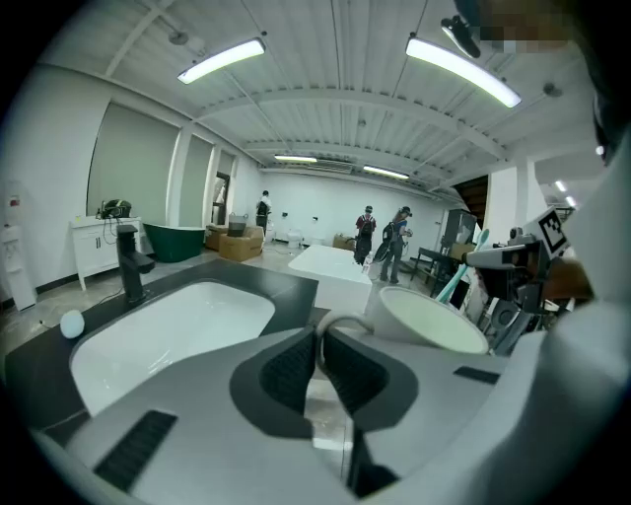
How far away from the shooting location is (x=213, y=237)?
2869 millimetres

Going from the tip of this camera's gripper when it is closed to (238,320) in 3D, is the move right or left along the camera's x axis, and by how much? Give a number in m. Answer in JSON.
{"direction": "left", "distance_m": 0.194}

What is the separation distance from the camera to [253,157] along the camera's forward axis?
152.16 inches

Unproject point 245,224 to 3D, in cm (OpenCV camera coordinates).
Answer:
(-141.4, -58.6, 278.4)

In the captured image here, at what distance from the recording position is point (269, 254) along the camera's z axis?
11.275ft

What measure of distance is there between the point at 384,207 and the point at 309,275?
13.688ft

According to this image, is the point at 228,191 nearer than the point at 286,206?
Yes

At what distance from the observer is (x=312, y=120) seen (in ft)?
7.376

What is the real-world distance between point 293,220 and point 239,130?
122.00 inches

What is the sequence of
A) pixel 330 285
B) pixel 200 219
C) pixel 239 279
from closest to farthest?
pixel 239 279, pixel 330 285, pixel 200 219

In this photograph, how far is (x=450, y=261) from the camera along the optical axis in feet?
7.251

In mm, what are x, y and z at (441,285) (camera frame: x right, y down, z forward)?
(2657, 678, 2549)

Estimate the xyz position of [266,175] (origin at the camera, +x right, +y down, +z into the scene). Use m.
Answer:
(-1.757, -2.835, 4.841)

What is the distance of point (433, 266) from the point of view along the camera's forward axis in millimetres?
2816

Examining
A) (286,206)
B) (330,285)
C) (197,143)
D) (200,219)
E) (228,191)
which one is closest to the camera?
(330,285)

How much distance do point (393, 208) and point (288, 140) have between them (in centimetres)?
363.0

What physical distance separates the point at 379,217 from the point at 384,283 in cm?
247.4

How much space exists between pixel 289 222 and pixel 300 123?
310.8cm

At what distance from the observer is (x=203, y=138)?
2315 millimetres

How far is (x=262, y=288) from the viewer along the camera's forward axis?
1.459 ft

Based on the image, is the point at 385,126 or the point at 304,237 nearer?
the point at 385,126

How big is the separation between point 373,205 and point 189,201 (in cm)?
496.2

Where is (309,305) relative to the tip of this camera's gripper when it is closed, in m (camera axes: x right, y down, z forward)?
(-0.026, 0.091, 0.291)

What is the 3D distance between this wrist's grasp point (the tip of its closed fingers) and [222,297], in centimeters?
39.6

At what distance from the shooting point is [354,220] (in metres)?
4.607

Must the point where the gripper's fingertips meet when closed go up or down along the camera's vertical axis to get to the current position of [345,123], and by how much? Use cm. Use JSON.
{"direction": "up", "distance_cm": 243.4}

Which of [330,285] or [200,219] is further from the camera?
[200,219]
